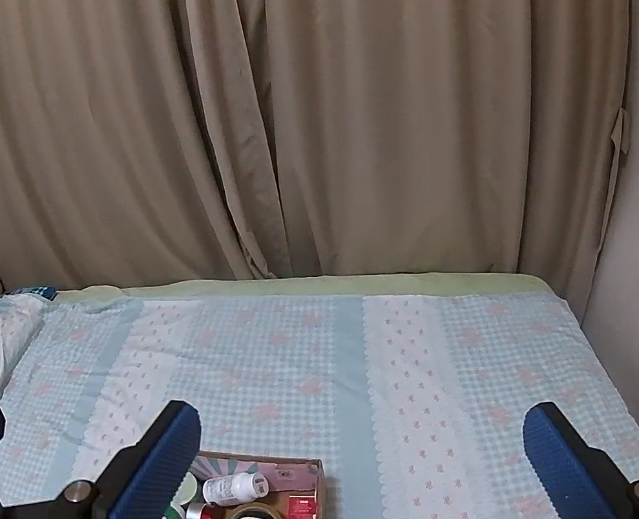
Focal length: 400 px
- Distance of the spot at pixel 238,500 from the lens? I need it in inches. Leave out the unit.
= 19.5
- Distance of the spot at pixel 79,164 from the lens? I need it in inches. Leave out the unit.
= 37.2
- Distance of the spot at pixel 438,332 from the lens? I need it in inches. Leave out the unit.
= 31.4
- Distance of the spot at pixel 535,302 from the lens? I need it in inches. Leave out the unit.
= 33.5
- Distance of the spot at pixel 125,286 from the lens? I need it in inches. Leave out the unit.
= 44.7
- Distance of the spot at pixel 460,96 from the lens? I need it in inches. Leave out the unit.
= 30.1
